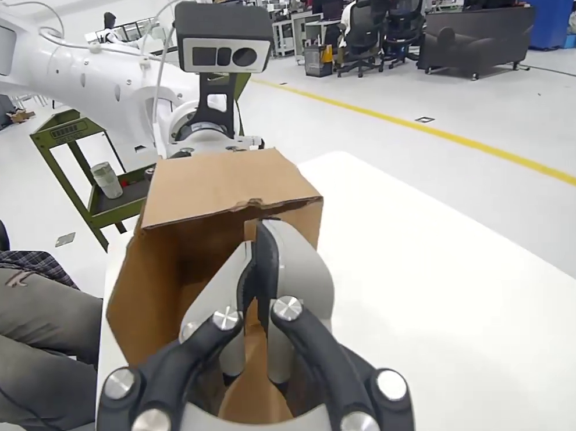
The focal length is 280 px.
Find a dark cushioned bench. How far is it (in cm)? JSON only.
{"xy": [478, 40], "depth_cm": 293.2}
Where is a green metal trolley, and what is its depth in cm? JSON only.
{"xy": [71, 133], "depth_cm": 77.0}
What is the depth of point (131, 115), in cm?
33.0
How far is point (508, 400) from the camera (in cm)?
24.4
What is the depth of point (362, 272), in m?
0.399
